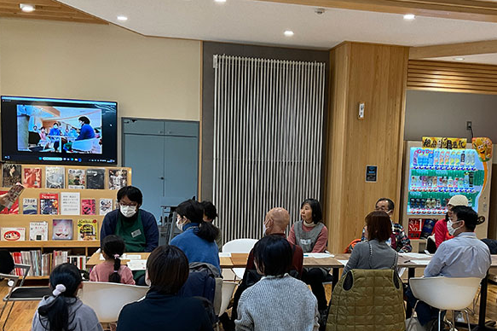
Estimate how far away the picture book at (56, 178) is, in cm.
750.4
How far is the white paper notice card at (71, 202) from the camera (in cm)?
747.3
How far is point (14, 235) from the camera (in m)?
7.316
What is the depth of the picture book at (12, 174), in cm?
736.7
